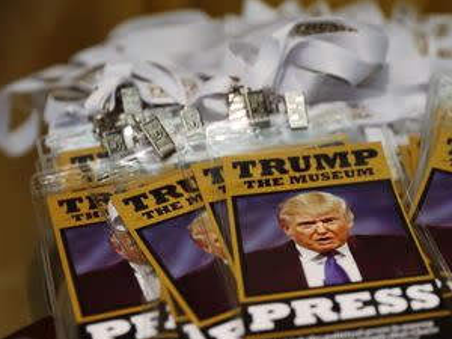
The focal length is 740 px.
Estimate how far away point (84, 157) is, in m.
0.595
